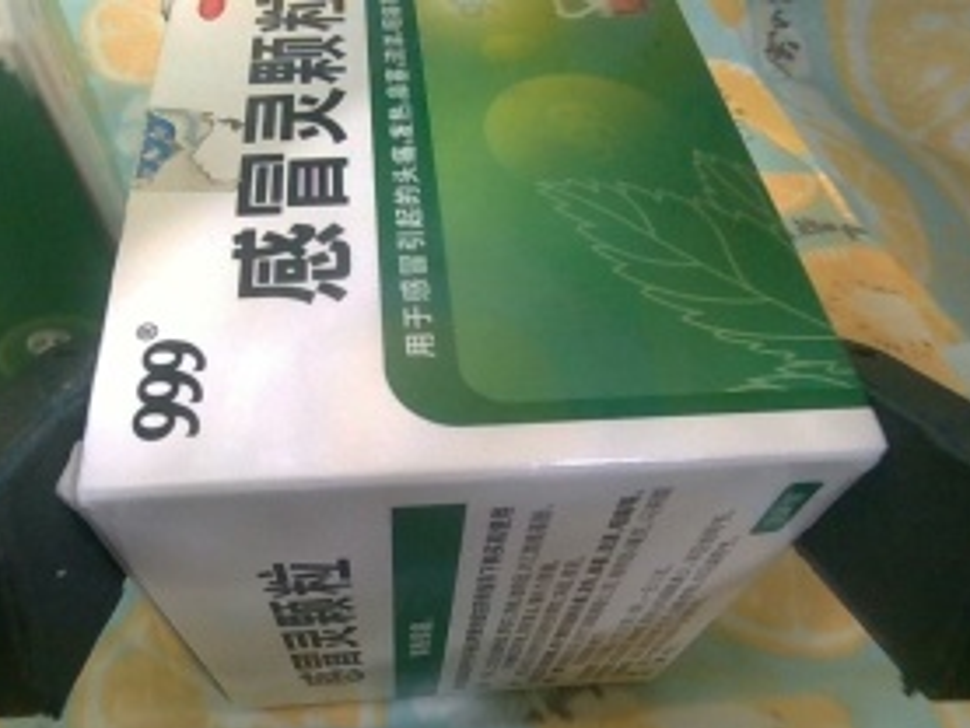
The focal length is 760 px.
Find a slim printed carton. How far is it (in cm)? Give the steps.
Pixel: (481, 418)
Opposite edges: (103, 351), (838, 351)
Apparent span = 838 - 103 = 735 px
True span ≈ 7.2 cm
Distance from the camera = focal length × true span / apparent span = 760 × 7.2 / 735 = 7.4 cm
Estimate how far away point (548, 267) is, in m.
0.078
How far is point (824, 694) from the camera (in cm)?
13.4
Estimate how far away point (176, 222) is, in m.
0.081
